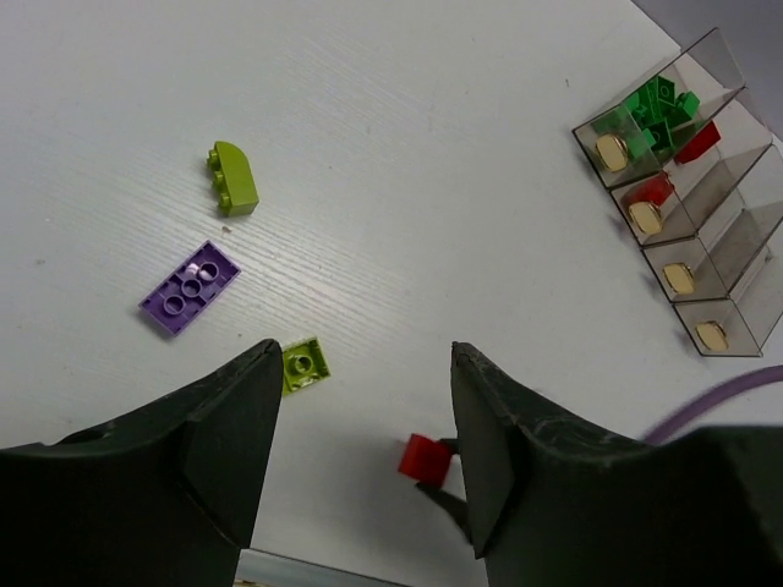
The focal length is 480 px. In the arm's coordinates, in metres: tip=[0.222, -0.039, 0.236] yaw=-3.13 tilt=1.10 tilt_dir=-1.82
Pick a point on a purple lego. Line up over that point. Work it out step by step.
Purple lego: at (189, 290)
Where the gripper would land: (235, 362)
Offset right in the picture ~ -0.037 m
Offset up in the picture ~ 0.049 m
Picture right, in the arm's axes = (cos(yaw), sin(yaw)) = (cos(-3.13), sin(-3.13)) = (-1.000, -0.012)
Picture up, in the arm's axes = (-sin(yaw), cos(yaw)) = (0.012, -1.000)
Move = offset right * picture right + offset up * picture up = -0.037 * (-1.000, -0.012) + 0.049 * (0.012, -1.000) = (0.038, -0.049) m
Goal = tip + move = (0.222, -0.039) + (0.038, -0.049) = (0.260, -0.088) m
Length of the move = sqrt(0.038**2 + (-0.049)**2) = 0.062 m
Lined up already (within 0.02 m)? 0.062 >= 0.02, so no
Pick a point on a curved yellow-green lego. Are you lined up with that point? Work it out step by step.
Curved yellow-green lego: at (233, 182)
Where the gripper would land: (235, 362)
Offset right in the picture ~ -0.015 m
Offset up in the picture ~ 0.124 m
Picture right, in the arm's axes = (cos(yaw), sin(yaw)) = (cos(-3.13), sin(-3.13)) = (-1.000, -0.012)
Picture up, in the arm's axes = (-sin(yaw), cos(yaw)) = (0.012, -1.000)
Move = offset right * picture right + offset up * picture up = -0.015 * (-1.000, -0.012) + 0.124 * (0.012, -1.000) = (0.016, -0.124) m
Goal = tip + move = (0.222, -0.039) + (0.016, -0.124) = (0.238, -0.163) m
Length of the move = sqrt(0.016**2 + (-0.124)**2) = 0.125 m
Lined up (within 0.02 m)? 0.125 >= 0.02, so no
